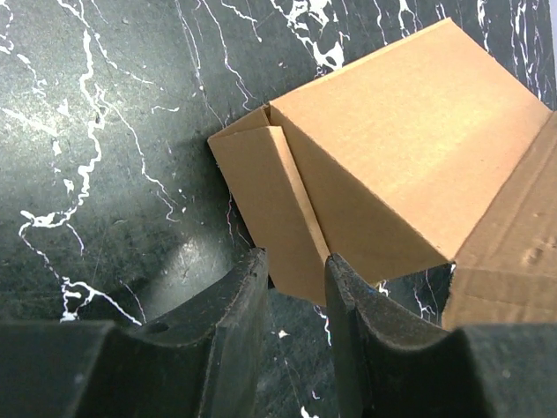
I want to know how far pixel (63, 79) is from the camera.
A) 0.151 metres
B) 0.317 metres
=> A
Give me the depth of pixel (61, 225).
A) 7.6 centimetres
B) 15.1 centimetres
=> B
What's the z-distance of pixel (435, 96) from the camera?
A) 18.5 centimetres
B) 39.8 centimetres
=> A
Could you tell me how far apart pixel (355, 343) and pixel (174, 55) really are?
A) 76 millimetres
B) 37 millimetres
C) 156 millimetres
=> C
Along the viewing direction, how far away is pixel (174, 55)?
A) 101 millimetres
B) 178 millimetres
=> B
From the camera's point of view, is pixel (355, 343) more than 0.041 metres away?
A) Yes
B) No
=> A
